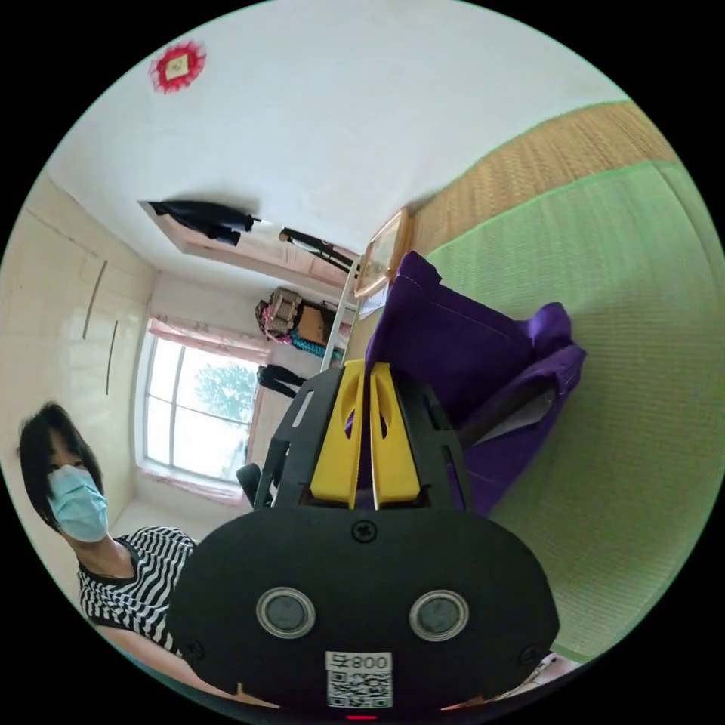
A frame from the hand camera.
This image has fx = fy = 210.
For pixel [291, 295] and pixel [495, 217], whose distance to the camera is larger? pixel [291, 295]
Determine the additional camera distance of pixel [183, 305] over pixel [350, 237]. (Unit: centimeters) 120
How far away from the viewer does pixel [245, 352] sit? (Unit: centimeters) 267
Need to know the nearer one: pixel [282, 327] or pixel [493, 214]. pixel [493, 214]
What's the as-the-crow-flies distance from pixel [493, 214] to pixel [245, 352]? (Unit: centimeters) 304
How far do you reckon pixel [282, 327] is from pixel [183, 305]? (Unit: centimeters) 174
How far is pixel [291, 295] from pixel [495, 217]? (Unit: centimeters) 220
